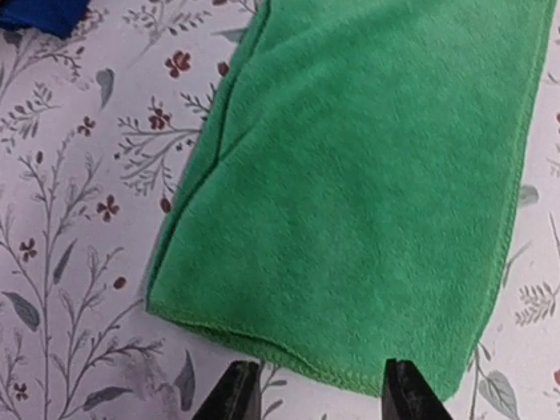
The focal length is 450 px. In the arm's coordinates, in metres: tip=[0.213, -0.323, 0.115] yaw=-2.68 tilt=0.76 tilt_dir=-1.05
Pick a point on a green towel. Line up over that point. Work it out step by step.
Green towel: at (334, 242)
Spot straight below the gripper: (335, 337)
Error right in the picture ~ 0.000 m
Error up in the picture ~ 0.042 m
Picture right, in the arm's axes = (cos(yaw), sin(yaw)) = (cos(-2.68), sin(-2.68)) = (-0.895, -0.445)
Picture up, in the arm's axes = (-sin(yaw), cos(yaw)) = (0.445, -0.895)
Move = error right * picture right + error up * picture up = 0.000 * (-0.895, -0.445) + 0.042 * (0.445, -0.895) = (0.019, -0.038) m
Target = tip + move = (0.213, -0.323) + (0.019, -0.038) = (0.232, -0.361) m
Distance to move = sqrt(0.019**2 + (-0.038)**2) = 0.042 m
Lined up to begin with (within 0.02 m)? 0.042 >= 0.02, so no
